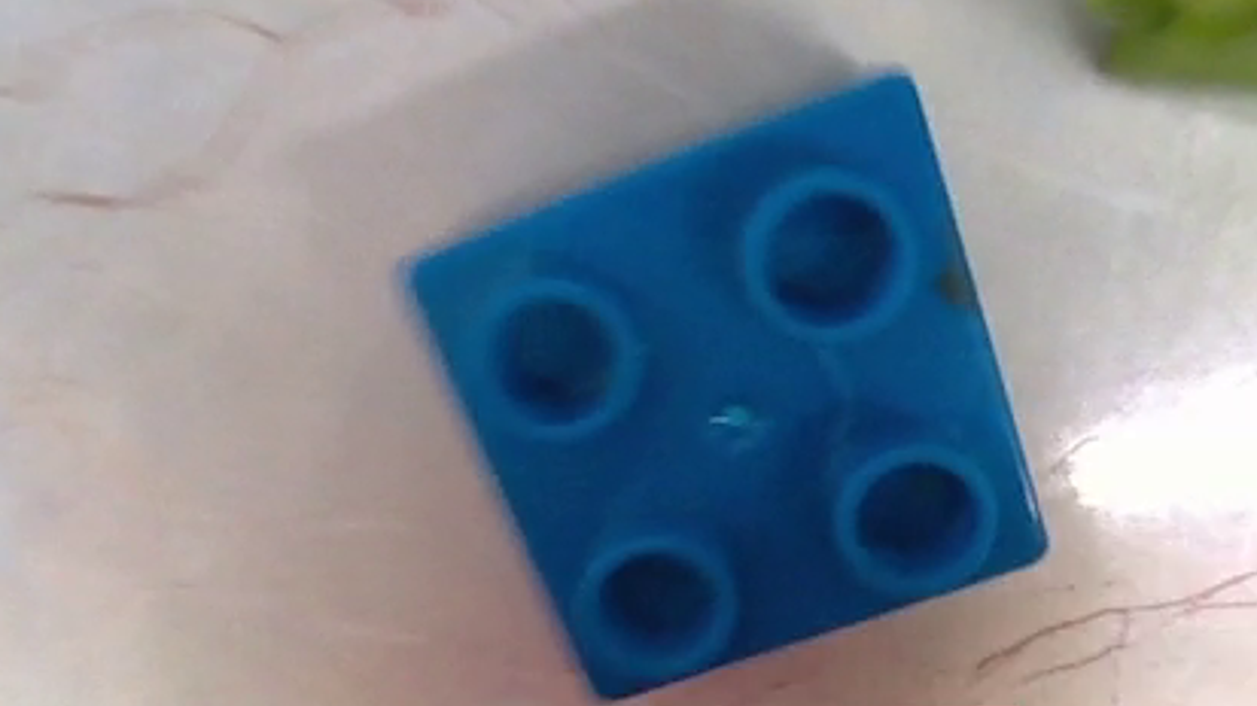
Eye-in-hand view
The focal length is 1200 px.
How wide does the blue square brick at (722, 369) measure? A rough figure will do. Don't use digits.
three centimetres

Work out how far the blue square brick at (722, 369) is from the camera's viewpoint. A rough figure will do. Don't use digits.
seven centimetres

